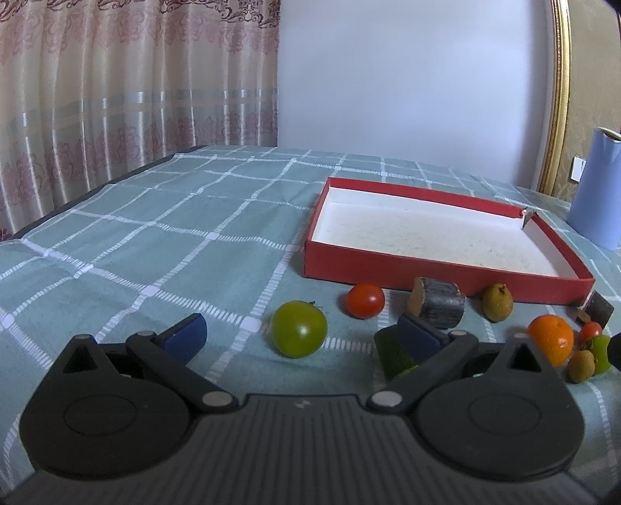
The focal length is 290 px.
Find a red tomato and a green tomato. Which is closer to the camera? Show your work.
Red tomato: pixel (365, 300), depth ≈ 19.3 cm
Green tomato: pixel (297, 334), depth ≈ 15.7 cm
Comparison: 15.7 < 19.3
Closer: green tomato
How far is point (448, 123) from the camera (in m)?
0.970
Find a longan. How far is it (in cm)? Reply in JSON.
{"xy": [497, 302], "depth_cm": 18.5}
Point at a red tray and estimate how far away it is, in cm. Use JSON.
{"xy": [388, 270], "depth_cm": 21.5}
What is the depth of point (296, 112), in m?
1.260
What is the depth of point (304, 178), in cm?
47.8
